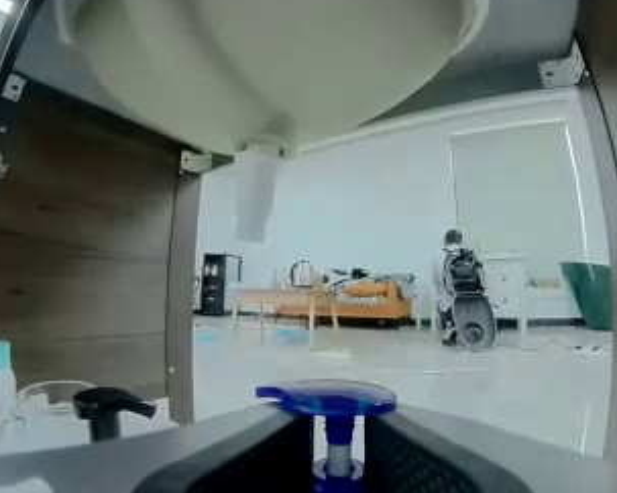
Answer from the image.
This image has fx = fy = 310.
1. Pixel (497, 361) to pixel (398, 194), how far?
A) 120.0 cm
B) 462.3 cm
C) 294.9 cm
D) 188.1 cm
C)
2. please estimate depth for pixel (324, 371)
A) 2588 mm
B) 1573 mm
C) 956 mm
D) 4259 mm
B)
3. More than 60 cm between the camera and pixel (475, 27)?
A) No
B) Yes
A)
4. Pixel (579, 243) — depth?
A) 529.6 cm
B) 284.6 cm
B)
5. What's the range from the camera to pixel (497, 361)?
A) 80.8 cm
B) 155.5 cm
B)
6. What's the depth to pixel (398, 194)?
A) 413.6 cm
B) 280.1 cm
A)
